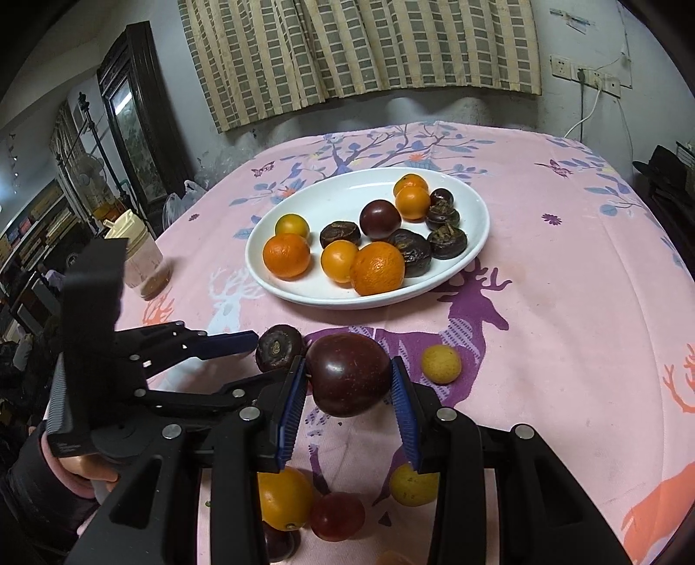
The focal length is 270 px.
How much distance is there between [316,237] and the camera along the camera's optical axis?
0.301 metres

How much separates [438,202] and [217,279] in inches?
10.67

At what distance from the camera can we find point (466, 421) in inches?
2.82

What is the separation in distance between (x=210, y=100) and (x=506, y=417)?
1.505m

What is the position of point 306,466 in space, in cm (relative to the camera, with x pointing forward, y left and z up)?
(14.4, 2.7, -10.8)

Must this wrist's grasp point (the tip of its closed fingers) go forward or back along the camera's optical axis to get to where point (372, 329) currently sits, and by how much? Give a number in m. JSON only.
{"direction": "forward", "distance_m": 0.071}

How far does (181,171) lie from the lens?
1.263 m

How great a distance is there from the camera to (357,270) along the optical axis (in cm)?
19.8

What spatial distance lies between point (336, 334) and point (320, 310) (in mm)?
108

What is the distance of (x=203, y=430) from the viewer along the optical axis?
0.069 meters

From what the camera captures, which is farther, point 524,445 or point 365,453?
point 365,453

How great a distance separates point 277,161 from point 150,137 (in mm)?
1205

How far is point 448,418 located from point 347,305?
0.394ft

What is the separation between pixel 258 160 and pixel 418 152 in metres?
0.428

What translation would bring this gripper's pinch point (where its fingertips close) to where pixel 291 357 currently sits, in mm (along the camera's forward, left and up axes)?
(55, 42, -7)

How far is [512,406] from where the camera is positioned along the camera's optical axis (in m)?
0.136

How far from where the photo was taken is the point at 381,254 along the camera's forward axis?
0.631 feet

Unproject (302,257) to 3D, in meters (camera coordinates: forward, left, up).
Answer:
(0.240, 0.042, 0.036)

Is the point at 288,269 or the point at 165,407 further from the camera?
the point at 288,269

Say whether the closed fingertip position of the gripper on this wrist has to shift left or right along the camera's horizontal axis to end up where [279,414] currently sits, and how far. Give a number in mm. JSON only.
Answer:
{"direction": "left", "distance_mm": 24}

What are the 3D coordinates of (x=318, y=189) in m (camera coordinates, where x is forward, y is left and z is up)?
(0.352, 0.043, 0.149)

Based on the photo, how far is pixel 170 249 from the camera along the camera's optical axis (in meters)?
0.402

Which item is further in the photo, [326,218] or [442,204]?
[326,218]

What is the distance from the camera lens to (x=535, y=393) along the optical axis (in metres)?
0.135

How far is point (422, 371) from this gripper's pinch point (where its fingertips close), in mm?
59

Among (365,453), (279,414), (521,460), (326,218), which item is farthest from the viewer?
(326,218)

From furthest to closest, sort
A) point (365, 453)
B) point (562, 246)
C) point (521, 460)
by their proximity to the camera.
1. point (562, 246)
2. point (365, 453)
3. point (521, 460)
